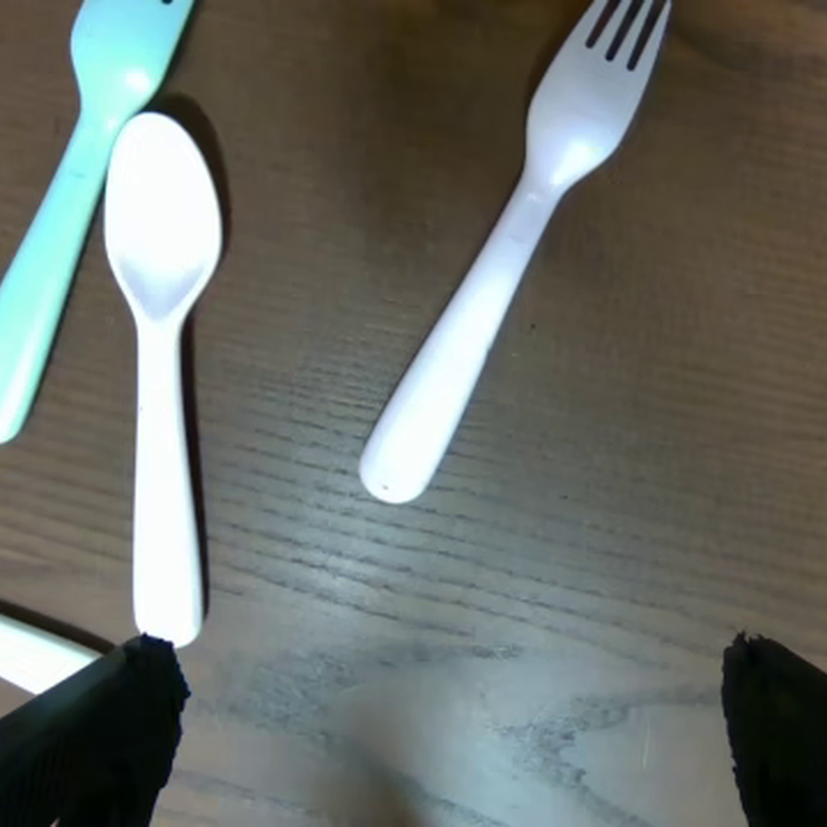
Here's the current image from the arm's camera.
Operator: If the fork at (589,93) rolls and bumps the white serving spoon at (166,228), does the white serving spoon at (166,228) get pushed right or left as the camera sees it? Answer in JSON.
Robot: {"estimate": "left"}
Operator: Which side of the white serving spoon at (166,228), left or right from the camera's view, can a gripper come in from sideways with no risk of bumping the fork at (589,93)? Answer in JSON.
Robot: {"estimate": "left"}
